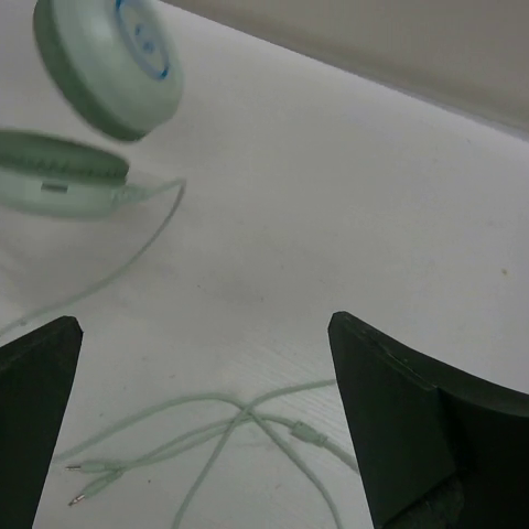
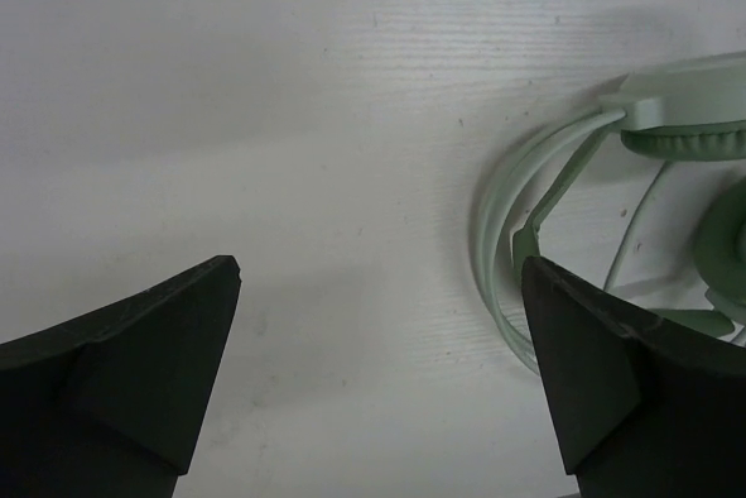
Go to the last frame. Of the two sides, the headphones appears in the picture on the right.
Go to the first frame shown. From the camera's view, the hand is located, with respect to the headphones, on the right.
